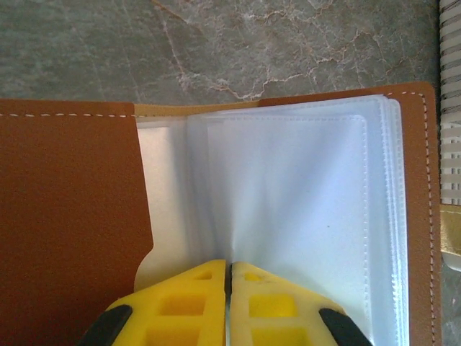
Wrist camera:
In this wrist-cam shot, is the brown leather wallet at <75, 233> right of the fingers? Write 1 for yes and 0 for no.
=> 0
